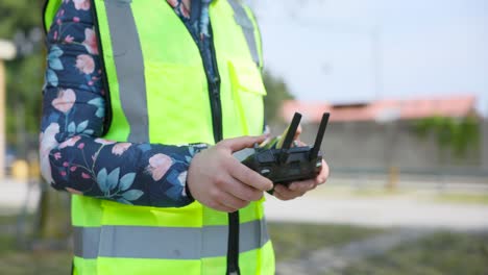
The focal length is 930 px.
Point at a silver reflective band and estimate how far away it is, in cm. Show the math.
Location: (164, 241)
Edge pixels: (74, 243), (268, 239)
Size in pixels = sqrt((268 - 74)**2 + (243 - 239)**2) = 194 px
Real size ~ 35.4 cm
Distance from the camera = focal length * real size / size in pixels = 930 * 35.4 / 194 = 169.7 cm
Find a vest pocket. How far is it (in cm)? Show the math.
Location: (247, 95)
Edge pixels: (242, 61), (254, 133)
Size in pixels = sqrt((254 - 242)**2 + (133 - 61)**2) = 73 px
Real size ~ 14.8 cm
Distance from the camera = focal length * real size / size in pixels = 930 * 14.8 / 73 = 188.5 cm
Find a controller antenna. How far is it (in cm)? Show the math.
Location: (319, 135)
Edge pixels: (312, 158), (327, 113)
Size in pixels = sqrt((327 - 312)**2 + (158 - 113)**2) = 47 px
Real size ~ 8.1 cm
Distance from the camera = focal length * real size / size in pixels = 930 * 8.1 / 47 = 160.3 cm
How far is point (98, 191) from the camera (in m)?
1.614
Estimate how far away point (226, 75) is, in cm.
183.3
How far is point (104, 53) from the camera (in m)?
1.689
